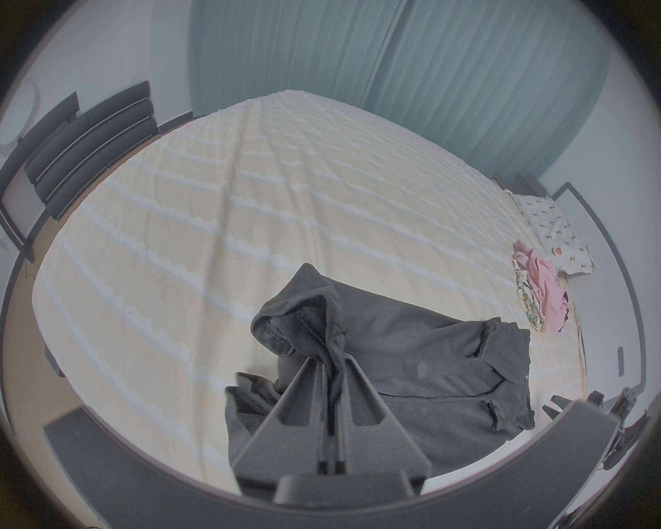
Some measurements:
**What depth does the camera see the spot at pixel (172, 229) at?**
7.7 inches

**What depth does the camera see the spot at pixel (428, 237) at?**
12.9 inches

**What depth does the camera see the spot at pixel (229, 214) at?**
9.2 inches

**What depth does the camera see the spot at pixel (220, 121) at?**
15.2 inches

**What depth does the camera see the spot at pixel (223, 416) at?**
4.8 inches

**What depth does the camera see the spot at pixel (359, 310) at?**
8.0 inches

